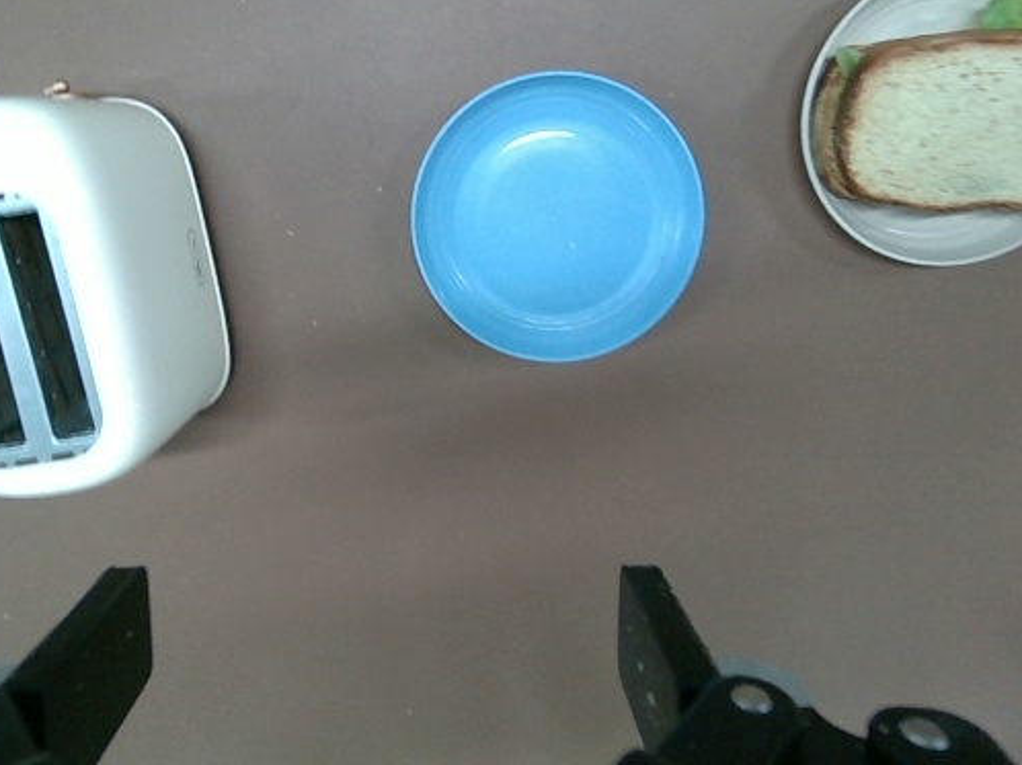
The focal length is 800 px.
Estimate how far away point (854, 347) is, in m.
0.572
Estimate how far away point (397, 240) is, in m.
0.575
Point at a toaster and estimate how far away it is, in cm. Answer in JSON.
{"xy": [42, 230], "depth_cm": 45.1}
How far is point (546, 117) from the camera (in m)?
0.545
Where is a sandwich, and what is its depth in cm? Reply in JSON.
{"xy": [961, 119], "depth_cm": 48.4}
